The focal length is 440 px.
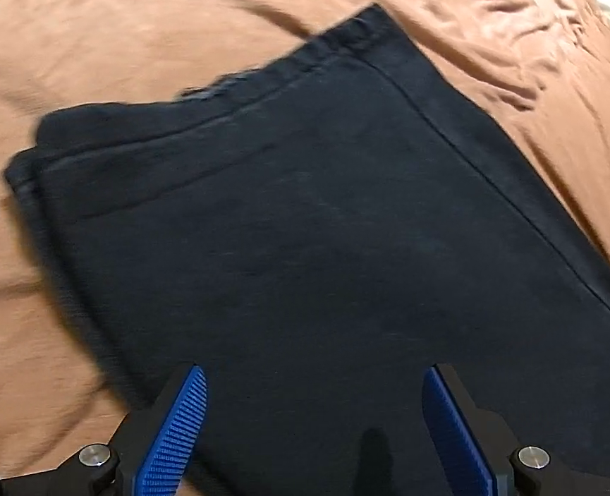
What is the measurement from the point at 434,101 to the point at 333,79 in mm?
64

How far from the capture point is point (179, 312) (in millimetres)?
135

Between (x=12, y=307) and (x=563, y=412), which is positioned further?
(x=563, y=412)

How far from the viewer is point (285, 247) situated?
15.7cm

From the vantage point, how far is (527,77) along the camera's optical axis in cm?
34.9

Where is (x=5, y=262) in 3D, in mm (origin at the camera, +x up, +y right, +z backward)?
(-5, -102, -123)

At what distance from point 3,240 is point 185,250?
0.222ft

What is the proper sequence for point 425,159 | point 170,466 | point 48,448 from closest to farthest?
point 170,466, point 48,448, point 425,159

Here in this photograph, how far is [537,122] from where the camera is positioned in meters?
0.317

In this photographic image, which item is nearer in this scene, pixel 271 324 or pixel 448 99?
pixel 271 324

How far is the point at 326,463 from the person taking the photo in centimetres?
12.7

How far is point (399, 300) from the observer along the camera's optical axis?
0.545 ft

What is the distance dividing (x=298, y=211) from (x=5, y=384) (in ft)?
0.398

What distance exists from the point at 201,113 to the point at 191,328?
0.093m

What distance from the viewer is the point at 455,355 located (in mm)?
165

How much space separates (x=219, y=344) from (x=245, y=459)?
1.47 inches

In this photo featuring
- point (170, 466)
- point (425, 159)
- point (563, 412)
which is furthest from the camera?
point (425, 159)

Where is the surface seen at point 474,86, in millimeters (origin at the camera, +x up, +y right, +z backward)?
(121, 127, -295)

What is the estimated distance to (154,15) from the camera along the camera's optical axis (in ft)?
0.716

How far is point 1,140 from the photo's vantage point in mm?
144

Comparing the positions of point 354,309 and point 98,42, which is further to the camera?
point 98,42

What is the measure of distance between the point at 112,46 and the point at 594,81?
0.526m

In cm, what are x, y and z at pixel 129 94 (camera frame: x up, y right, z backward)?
(7.1, -8.2, -18.3)
